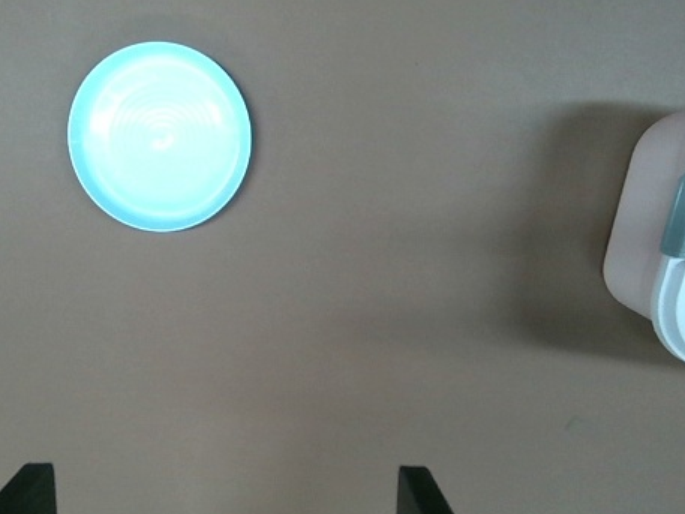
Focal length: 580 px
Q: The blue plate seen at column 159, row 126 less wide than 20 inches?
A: Yes
